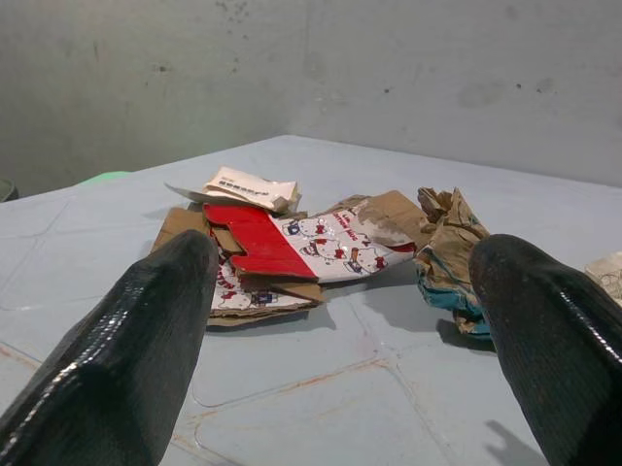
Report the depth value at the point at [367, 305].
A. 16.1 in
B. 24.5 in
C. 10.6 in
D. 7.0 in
C
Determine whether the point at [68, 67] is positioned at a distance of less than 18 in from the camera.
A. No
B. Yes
A
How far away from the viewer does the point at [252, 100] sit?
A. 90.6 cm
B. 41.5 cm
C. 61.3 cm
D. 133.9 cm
A
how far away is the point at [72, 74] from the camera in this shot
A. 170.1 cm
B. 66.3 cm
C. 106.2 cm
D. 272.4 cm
C
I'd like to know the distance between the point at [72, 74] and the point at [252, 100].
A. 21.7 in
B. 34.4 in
A
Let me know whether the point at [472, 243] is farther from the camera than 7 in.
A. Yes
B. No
A
